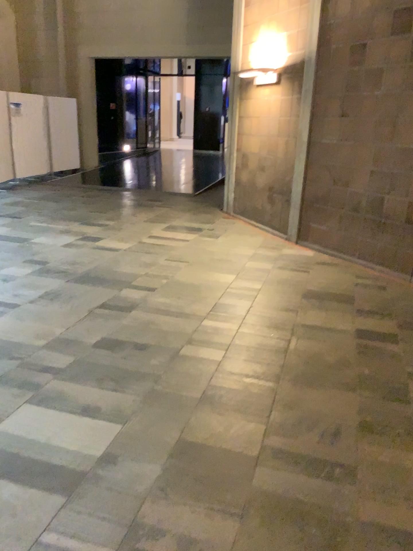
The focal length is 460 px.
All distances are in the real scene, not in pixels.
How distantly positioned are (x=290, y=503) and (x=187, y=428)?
26.1 inches

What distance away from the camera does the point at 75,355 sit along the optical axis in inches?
121

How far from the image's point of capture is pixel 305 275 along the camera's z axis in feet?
16.2

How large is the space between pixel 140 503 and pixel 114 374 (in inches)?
41.5

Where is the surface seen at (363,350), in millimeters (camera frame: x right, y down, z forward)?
(1145, 590, 3326)

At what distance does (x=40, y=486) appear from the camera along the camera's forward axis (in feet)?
6.48

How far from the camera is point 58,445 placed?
2.21m

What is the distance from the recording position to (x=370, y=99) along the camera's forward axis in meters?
4.72

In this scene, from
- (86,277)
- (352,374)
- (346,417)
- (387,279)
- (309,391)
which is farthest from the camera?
(387,279)

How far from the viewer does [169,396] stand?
2.66m

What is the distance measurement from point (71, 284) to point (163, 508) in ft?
9.20

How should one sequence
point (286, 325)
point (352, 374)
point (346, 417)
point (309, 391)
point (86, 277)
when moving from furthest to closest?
point (86, 277), point (286, 325), point (352, 374), point (309, 391), point (346, 417)

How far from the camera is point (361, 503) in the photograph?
1.96 metres

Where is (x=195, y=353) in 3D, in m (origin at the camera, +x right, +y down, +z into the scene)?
(-0.07, 0.58, 3.18)

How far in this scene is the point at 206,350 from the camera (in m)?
3.21

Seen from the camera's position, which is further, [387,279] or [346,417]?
[387,279]

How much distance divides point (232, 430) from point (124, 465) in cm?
59

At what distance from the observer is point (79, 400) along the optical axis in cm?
258

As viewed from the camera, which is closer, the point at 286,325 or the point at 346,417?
the point at 346,417

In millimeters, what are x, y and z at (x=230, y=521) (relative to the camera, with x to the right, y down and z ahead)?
(98, 1006, 1835)

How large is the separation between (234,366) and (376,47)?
3.59m

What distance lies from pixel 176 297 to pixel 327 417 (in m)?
1.95
